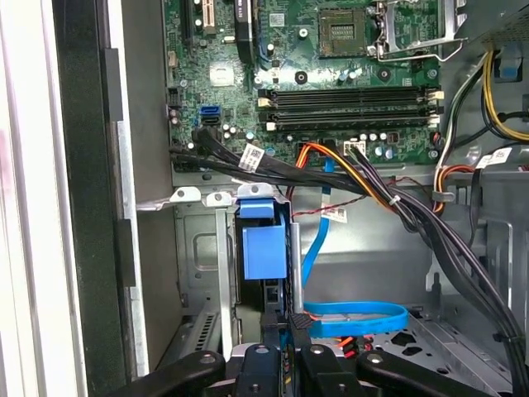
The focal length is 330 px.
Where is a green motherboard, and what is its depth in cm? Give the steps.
Location: (309, 43)
Edge pixels: (167, 81), (438, 81)
Apparent span = 438 - 167 = 271 px
Actual span ~ 24.6 cm
Distance from the camera = focal length * actual span / apparent span = 330 * 24.6 / 271 = 30.0 cm
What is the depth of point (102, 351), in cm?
15.0
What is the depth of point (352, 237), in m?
0.33
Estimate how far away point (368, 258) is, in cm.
32.6
